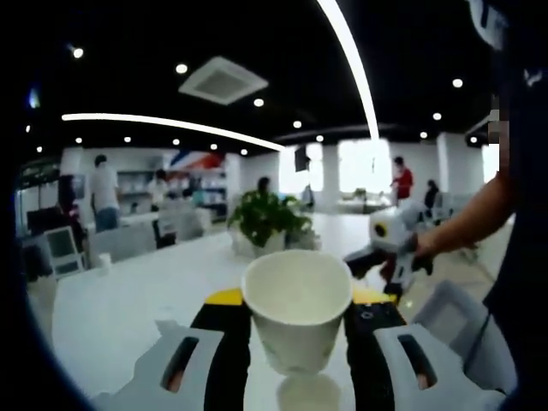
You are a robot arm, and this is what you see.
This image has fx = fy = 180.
The depth of the square air-conditioning vent near (x=221, y=81) relative to the potted plant near (x=269, y=222), from the camera's perspective: farther.
The way the square air-conditioning vent near (x=221, y=81) must go, vertically in the frame, to land at the potted plant near (x=269, y=222) is down.
